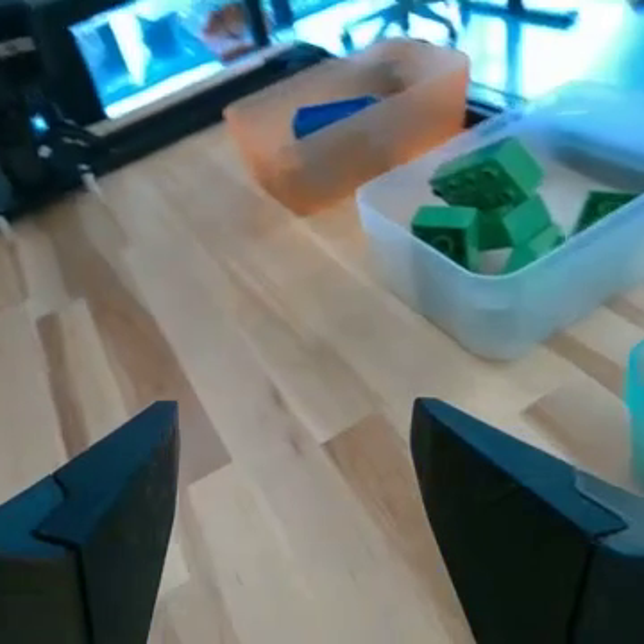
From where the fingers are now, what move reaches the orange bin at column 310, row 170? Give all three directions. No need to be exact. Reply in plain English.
4 cm right, 1 cm up and 38 cm forward.

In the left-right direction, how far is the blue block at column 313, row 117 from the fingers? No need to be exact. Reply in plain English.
Close to 5 cm right.

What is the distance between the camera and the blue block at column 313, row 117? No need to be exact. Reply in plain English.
Its depth is about 49 cm.

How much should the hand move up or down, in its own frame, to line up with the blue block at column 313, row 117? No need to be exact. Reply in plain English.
5 cm up relative to the gripper axis.

